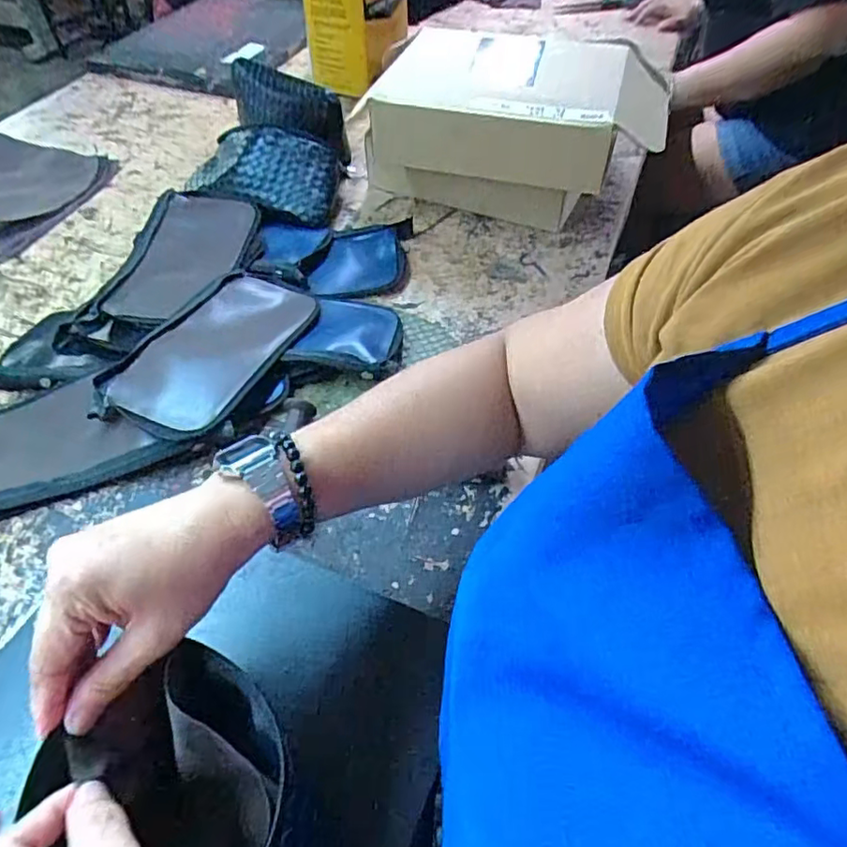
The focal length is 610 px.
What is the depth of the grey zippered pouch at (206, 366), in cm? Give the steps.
Opposite edges: (137, 423), (298, 291)
Physical size ≈ 19.7 cm
Size in the image = sqrt((298 - 137)^2 + (423 - 291)^2) = 208 px
Distance = focal length * physical size / size in the image = 610 * 19.7 / 208 = 57.8 cm
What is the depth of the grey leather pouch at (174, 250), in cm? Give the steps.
Opposite edges: (224, 198), (136, 323)
Physical size ≈ 16.8 cm
Size in the image = sqrt((224 - 136)^2 + (323 - 198)^2) = 153 px
Distance = focal length * physical size / size in the image = 610 * 16.8 / 153 = 67.0 cm
